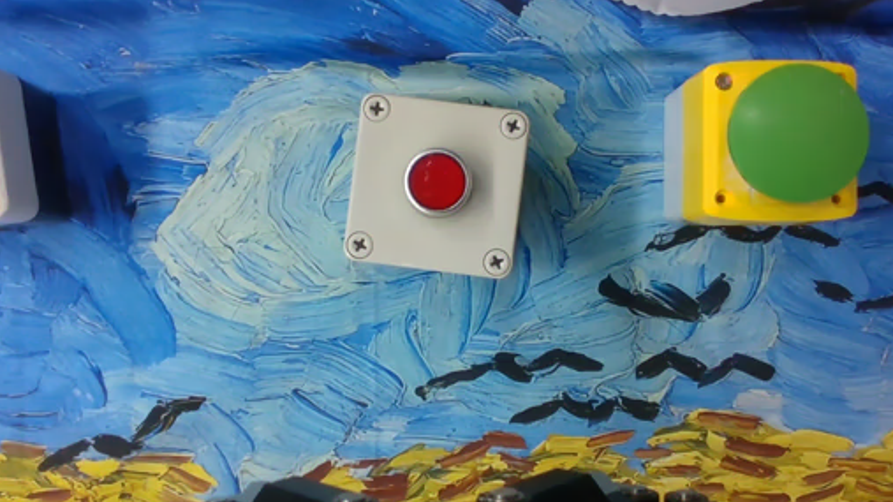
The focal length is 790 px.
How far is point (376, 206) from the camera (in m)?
0.34
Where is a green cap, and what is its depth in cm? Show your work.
Location: (798, 132)
Opposite edges: (728, 132), (869, 132)
Size in pixels = 869 - 728 = 141 px
True size ≈ 6.1 cm
Distance = focal length · true size / size in pixels = 790 · 6.1 / 141 = 34.2 cm
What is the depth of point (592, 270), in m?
0.42
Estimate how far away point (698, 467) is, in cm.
42.6
